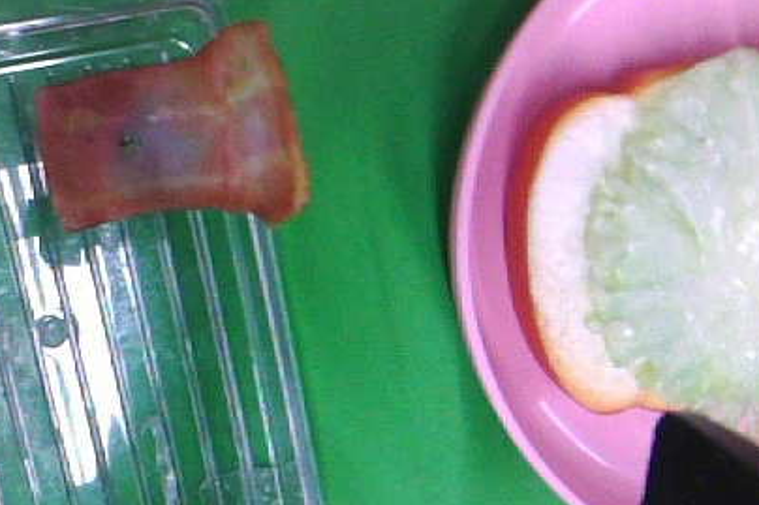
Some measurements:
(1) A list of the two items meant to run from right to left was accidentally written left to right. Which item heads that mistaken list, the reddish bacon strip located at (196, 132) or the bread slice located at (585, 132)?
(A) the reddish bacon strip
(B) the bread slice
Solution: A
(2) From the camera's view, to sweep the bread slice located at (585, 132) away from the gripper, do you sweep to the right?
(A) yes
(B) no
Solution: A
